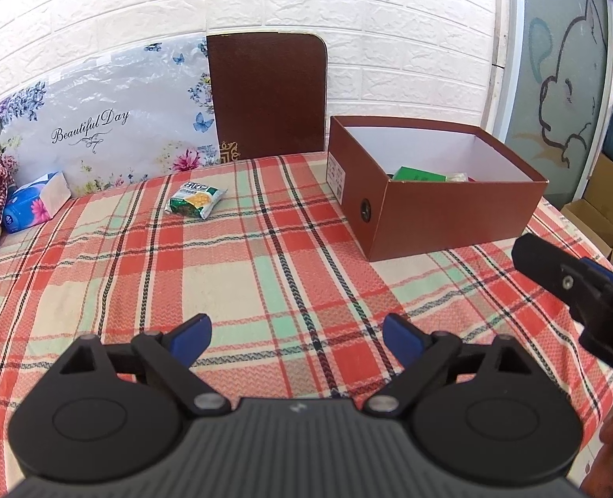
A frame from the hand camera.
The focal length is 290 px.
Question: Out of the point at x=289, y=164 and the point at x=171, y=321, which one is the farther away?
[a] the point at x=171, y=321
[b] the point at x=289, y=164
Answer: [b]

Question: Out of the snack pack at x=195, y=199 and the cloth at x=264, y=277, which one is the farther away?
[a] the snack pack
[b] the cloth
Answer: [a]

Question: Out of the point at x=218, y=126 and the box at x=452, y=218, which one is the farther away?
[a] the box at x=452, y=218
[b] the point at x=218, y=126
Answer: [b]

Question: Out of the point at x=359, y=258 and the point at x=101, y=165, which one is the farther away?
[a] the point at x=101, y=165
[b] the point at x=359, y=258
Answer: [a]

